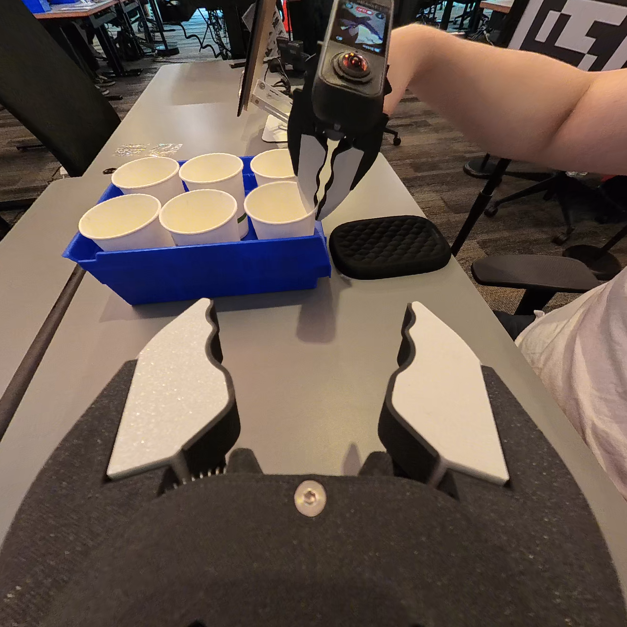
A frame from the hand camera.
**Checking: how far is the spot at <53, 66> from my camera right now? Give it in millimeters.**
The depth is 881 millimeters.

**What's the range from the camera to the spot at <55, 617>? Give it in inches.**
It's 1.4 inches away.

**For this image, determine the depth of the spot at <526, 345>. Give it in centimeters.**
40.3 centimeters.

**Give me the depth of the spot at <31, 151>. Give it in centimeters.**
Maybe 233.4 centimeters.

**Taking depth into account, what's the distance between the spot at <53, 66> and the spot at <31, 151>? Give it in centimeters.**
The distance is about 226.9 centimeters.

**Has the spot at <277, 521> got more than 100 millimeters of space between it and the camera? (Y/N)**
N

